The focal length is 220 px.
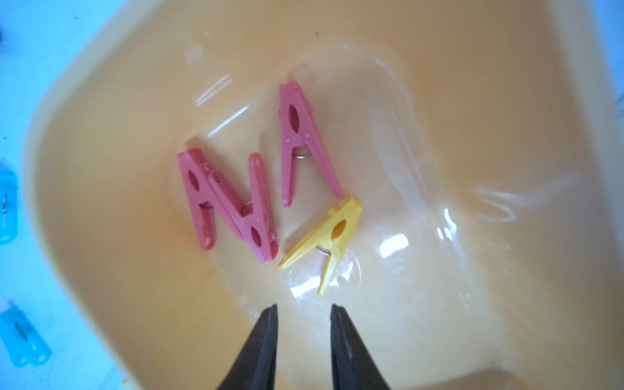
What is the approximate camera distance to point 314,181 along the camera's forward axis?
11.7 cm

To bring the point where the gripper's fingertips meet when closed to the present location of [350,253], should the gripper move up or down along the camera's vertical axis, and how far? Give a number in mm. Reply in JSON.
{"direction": "up", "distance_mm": 20}

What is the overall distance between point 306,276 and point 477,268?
0.092m

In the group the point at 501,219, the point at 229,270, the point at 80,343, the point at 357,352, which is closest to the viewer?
the point at 357,352

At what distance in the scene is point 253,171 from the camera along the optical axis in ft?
0.374

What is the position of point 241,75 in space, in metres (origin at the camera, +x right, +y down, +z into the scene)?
(-0.031, -0.055, 0.107)

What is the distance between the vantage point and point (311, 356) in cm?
14.9

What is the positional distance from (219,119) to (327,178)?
0.065m

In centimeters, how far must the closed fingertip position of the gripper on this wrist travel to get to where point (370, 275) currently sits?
4.8

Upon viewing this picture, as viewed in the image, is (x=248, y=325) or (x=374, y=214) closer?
(x=374, y=214)

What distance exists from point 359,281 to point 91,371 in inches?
10.00

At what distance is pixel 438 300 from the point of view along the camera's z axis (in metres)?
0.122

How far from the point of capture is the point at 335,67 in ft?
0.334

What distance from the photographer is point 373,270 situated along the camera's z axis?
0.408 feet

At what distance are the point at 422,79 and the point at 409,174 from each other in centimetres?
4.0

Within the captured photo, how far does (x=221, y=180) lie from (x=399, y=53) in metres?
0.103

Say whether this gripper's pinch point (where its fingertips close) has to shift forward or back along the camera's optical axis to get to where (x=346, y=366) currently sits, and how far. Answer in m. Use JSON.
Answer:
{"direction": "back", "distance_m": 0.030}

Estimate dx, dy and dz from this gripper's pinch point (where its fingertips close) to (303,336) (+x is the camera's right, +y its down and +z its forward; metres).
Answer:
(-0.002, 0.037, 0.050)

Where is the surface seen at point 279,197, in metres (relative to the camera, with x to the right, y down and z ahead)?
(-0.015, 0.001, 0.123)

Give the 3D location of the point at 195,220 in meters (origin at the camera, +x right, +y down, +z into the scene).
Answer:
(-0.063, 0.014, 0.124)

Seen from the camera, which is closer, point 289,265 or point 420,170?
point 420,170

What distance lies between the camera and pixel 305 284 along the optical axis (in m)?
0.134

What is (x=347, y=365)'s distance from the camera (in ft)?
0.212

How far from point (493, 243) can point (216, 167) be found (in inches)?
5.94

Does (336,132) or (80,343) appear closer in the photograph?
(336,132)

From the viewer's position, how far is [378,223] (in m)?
0.117

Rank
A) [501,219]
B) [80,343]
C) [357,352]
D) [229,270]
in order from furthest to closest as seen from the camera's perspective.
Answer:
[80,343], [229,270], [501,219], [357,352]
